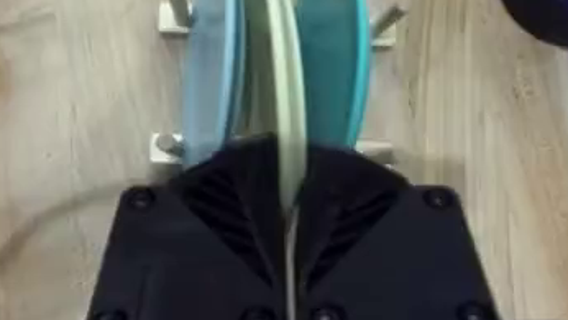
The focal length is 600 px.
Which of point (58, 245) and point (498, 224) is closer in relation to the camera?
point (58, 245)

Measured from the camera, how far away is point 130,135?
1.048 feet

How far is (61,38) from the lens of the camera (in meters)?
0.315

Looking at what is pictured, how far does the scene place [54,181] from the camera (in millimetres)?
315

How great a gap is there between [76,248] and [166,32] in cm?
12.3

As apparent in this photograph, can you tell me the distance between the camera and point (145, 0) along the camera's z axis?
31.9 centimetres

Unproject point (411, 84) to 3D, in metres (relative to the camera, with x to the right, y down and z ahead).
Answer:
(0.072, -0.043, 0.336)

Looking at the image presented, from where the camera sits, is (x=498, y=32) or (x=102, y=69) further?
(x=498, y=32)

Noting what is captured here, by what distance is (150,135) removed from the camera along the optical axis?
321 millimetres

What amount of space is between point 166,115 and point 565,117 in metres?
0.227

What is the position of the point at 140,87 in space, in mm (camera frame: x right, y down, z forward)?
(-77, -39, 320)

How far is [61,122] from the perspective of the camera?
0.315m

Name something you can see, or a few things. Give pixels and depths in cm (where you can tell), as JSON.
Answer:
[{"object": "light blue plate", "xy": [215, 45]}, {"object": "pale yellow-green plate", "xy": [265, 53]}, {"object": "dish rack", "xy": [169, 146], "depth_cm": 30.9}, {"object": "teal plate", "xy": [330, 45]}]

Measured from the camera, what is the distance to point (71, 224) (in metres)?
0.317

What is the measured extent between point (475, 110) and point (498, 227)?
2.63 inches

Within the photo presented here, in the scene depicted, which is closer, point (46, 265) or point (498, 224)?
point (46, 265)

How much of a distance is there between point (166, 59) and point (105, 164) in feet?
0.211

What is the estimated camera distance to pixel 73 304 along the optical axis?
0.317 metres
